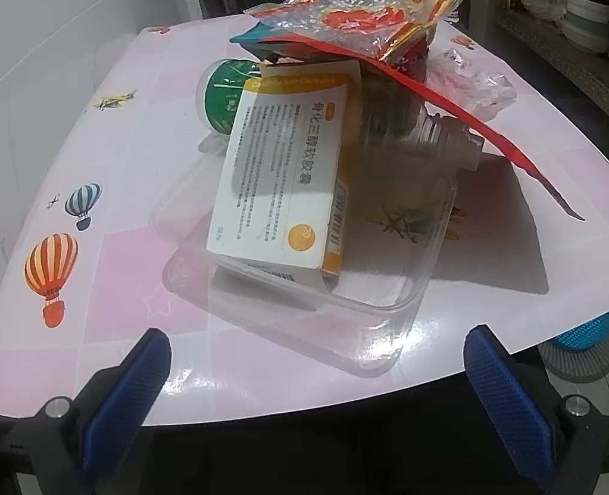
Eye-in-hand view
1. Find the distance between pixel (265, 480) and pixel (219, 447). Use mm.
They're about 32 mm apart.
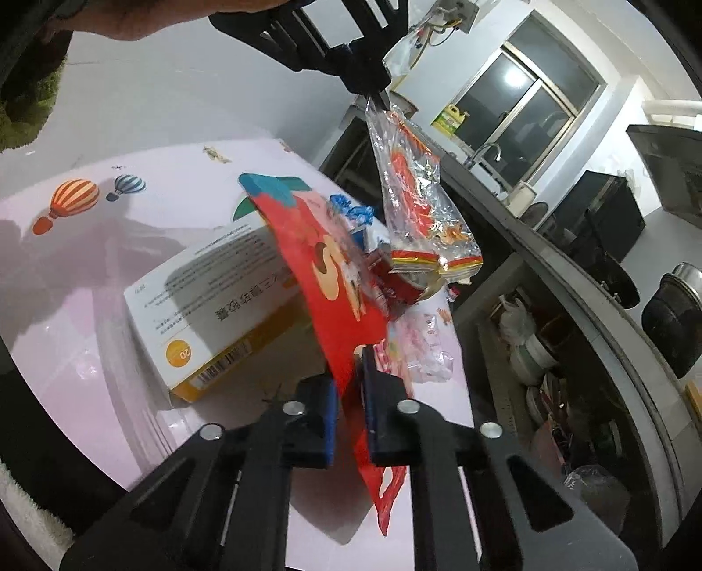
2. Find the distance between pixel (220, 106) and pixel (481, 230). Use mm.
They're about 1441 mm apart.
